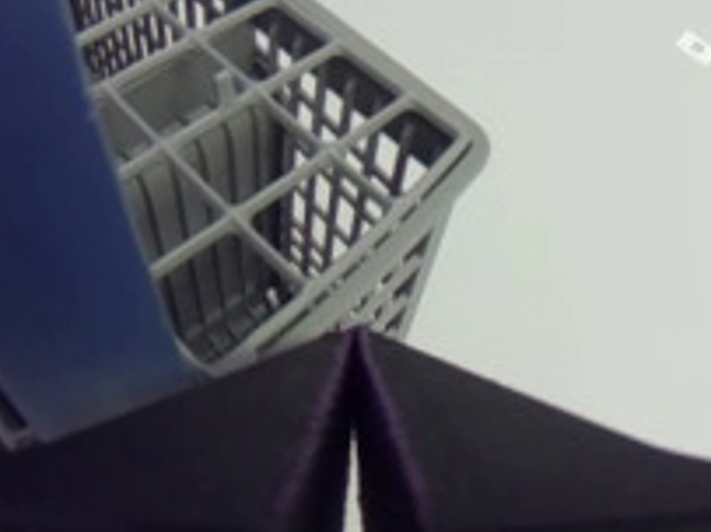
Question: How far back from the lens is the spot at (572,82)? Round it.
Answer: Its depth is about 0.31 metres.

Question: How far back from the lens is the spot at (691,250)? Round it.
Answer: Its depth is about 0.27 metres.

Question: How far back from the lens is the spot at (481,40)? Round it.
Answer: Its depth is about 0.31 metres.

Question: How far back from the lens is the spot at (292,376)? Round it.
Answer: Its depth is about 0.08 metres.

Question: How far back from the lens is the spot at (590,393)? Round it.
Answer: Its depth is about 0.24 metres.

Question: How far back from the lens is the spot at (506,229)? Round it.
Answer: Its depth is about 0.27 metres.

